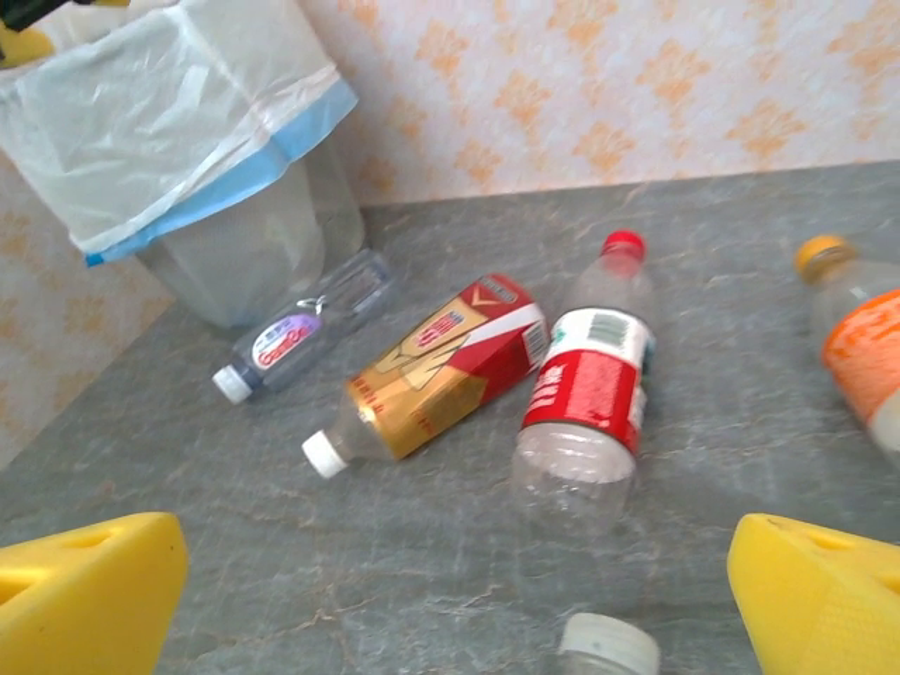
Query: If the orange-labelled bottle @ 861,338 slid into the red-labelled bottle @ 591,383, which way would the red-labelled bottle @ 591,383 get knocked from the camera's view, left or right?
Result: Left
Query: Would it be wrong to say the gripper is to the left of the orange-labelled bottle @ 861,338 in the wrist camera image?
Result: No
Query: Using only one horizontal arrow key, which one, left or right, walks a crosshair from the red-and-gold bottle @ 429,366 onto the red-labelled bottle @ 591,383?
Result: Right
